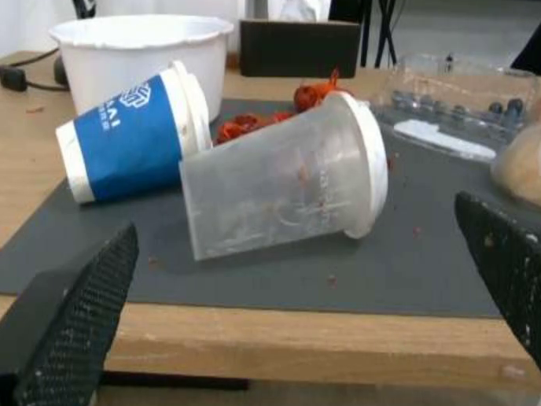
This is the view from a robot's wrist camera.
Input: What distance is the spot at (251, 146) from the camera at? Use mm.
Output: It's roughly 279 mm from the lens.
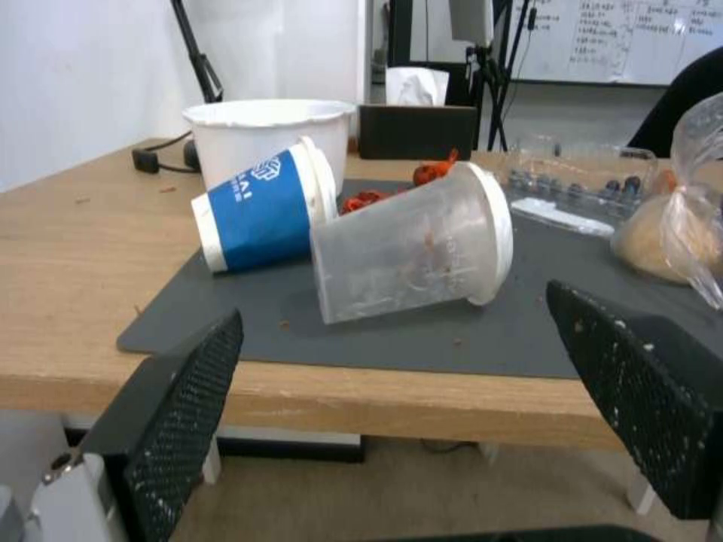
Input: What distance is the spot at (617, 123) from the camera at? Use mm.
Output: It's roughly 2553 mm from the lens.
